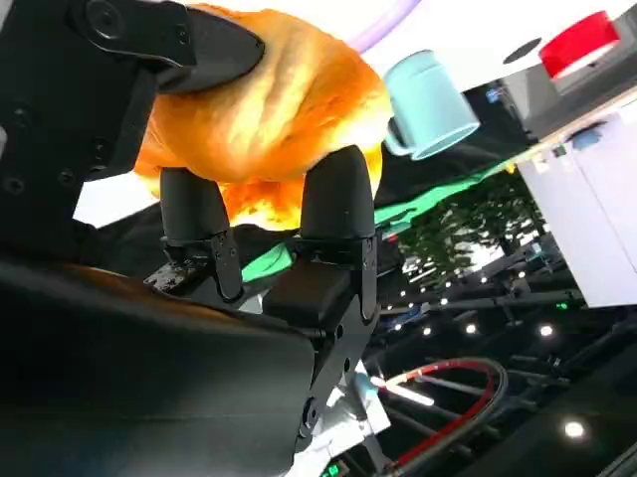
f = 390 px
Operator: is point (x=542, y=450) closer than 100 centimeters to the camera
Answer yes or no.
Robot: no
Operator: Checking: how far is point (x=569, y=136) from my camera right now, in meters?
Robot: 1.982 meters
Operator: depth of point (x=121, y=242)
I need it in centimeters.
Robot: 71.9 centimeters
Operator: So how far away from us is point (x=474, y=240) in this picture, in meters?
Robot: 4.134 meters
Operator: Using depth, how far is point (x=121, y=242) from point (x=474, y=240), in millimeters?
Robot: 3966 millimeters
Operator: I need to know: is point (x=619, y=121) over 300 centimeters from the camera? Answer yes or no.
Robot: no
